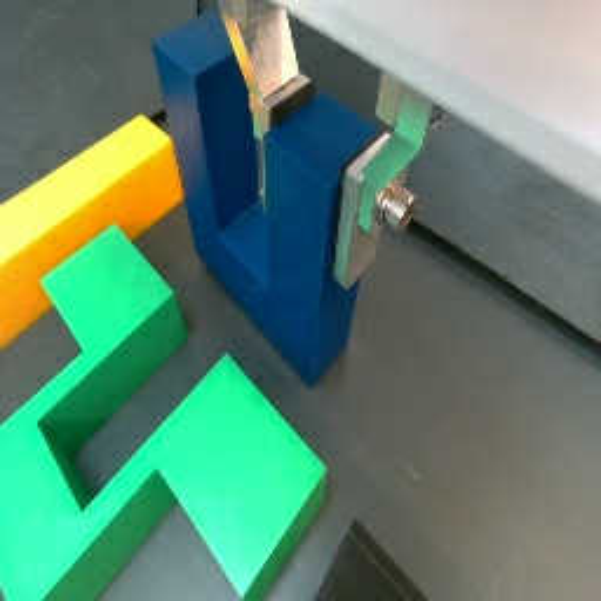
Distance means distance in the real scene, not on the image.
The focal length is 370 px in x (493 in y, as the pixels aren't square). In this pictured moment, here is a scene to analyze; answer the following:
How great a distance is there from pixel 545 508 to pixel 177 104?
213 mm

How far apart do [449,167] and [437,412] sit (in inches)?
4.54

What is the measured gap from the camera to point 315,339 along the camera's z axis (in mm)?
167

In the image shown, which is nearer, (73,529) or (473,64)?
(473,64)

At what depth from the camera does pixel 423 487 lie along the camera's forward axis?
16.6 cm

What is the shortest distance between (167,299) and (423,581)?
0.491 ft

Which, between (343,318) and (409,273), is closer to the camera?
(343,318)

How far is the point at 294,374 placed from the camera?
0.643ft

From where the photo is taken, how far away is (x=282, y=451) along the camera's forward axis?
145mm

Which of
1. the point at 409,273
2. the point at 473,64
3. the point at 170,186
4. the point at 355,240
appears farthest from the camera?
the point at 170,186

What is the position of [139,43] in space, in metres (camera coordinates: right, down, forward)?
(-0.128, -0.163, 0.304)

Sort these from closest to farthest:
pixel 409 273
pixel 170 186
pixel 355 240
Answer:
1. pixel 355 240
2. pixel 409 273
3. pixel 170 186

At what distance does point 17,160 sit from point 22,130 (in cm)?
1.7

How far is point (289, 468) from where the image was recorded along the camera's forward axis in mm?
142

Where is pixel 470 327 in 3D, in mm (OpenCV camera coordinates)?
(100, 10, 207)

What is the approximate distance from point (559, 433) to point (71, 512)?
0.216 metres

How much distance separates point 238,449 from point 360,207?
0.277ft

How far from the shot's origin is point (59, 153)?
0.894 ft

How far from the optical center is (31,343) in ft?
0.690

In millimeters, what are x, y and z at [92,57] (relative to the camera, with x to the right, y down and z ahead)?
(-157, -144, 285)

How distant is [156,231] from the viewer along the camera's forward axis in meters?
0.252

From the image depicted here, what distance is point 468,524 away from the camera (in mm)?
158
